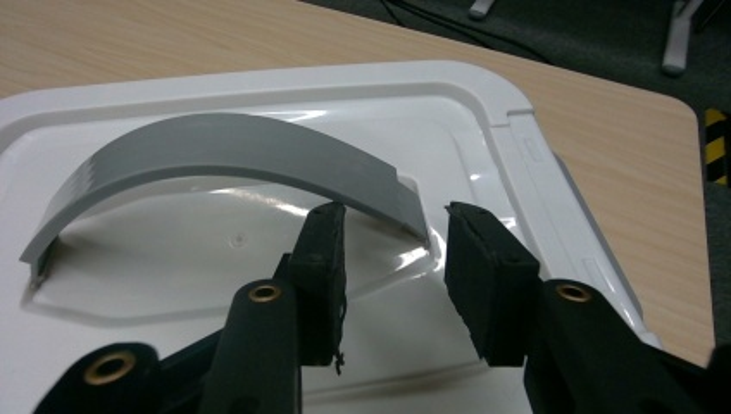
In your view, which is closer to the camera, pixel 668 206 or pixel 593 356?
pixel 593 356

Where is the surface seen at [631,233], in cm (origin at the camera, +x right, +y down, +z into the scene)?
(20.0, 2.0, 27.9)

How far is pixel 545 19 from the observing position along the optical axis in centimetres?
156.2

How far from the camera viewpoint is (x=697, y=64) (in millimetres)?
1407

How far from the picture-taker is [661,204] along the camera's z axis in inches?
11.57

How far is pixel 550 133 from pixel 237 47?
12.88 inches

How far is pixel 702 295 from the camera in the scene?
253 millimetres

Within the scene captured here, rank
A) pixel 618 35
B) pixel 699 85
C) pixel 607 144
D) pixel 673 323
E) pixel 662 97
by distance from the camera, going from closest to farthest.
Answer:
pixel 673 323, pixel 607 144, pixel 662 97, pixel 699 85, pixel 618 35

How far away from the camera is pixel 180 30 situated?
41.6 centimetres

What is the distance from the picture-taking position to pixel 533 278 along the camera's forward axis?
74mm

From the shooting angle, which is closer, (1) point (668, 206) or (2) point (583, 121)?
(1) point (668, 206)

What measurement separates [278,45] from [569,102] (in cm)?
30.2

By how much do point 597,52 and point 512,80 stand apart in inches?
54.71

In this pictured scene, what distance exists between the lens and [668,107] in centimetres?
35.5

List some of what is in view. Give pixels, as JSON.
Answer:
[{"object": "raised grey arched handle", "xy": [224, 156]}]

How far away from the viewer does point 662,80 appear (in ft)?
4.450

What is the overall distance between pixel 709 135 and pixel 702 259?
4.264 feet

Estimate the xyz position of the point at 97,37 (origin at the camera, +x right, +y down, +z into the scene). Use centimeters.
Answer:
(-29.3, -18.6, 40.7)
